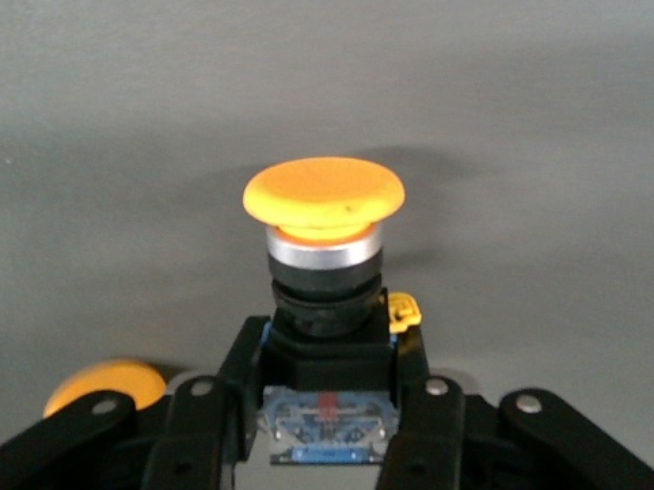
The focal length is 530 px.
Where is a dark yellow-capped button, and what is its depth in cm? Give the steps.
Pixel: (319, 200)
Opposite edges: (243, 199), (403, 199)
Size in the image = 403 - 243 = 160 px
Actual size ≈ 4.2 cm
Distance from the camera = focal length × actual size / size in the image = 530 × 4.2 / 160 = 13.9 cm
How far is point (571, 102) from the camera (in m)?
0.180
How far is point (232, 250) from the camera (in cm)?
19.4
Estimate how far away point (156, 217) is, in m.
0.190
